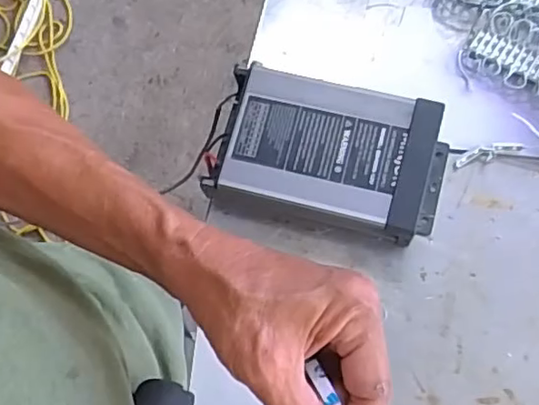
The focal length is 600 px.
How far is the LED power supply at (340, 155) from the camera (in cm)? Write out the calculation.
Edges: (224, 131), (443, 180)
Physical size ≈ 18.6 cm
Apparent size = √((443 − 224)² + (180 − 131)²) = 224 px
Distance from the camera = focal length × physical size / apparent size = 600 × 18.6 / 224 = 49.8 cm
